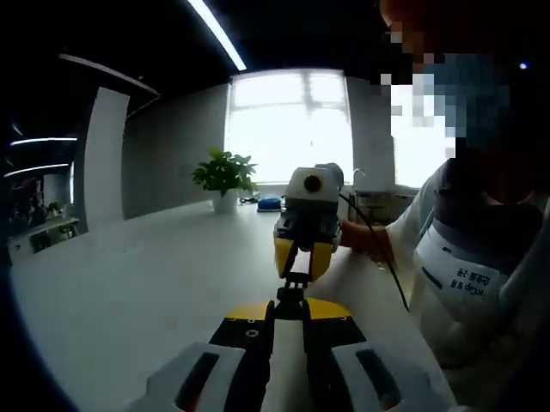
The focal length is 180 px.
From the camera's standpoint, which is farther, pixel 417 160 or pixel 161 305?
pixel 417 160

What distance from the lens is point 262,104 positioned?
230.2 centimetres

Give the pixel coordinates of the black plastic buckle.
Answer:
(292, 287)

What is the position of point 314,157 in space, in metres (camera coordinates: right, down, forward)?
(0.409, -0.771, 2.348)

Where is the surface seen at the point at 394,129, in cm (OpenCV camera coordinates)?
(156.8, -121.7, 203.0)

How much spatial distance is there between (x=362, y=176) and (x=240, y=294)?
2.335m

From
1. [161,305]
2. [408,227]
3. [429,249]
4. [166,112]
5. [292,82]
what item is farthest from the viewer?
[166,112]

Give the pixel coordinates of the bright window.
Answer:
(288, 124)

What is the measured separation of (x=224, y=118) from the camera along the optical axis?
2.351 m

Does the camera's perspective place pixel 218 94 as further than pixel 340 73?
Yes

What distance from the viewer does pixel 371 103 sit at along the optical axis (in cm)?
200.5

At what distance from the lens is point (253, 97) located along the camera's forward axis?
2296mm

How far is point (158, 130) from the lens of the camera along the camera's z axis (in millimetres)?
2475

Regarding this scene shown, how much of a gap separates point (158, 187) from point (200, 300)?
10.686ft

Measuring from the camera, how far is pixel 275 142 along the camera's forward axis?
2.388 m

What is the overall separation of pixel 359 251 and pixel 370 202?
1856 millimetres

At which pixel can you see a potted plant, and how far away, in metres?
[225,176], 0.957 metres

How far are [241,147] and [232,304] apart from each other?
2.551 meters

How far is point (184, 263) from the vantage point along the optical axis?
33.1 centimetres

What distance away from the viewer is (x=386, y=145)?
2087 mm
